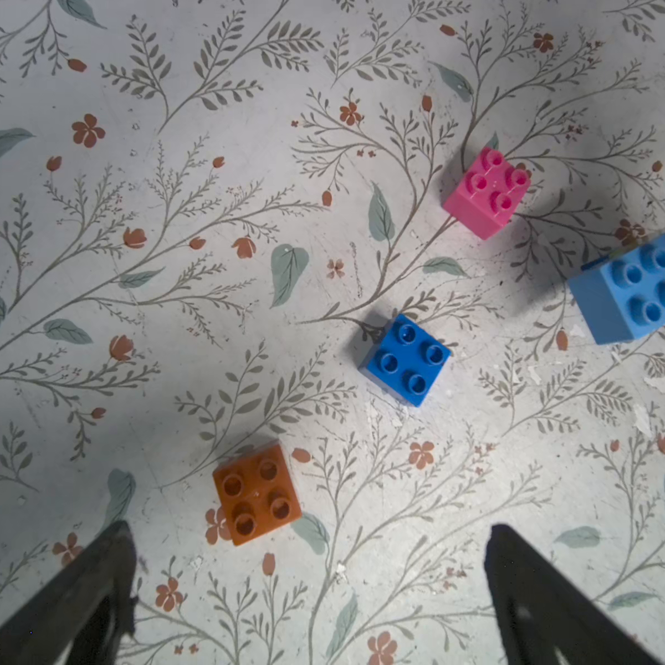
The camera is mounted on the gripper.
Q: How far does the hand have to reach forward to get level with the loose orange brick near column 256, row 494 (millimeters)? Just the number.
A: 54
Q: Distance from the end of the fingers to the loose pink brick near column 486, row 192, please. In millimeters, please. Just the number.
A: 179
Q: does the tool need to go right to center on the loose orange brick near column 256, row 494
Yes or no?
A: No
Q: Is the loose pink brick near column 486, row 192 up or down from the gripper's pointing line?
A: up
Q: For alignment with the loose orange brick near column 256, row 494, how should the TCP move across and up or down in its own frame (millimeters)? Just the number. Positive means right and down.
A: (-29, 45)
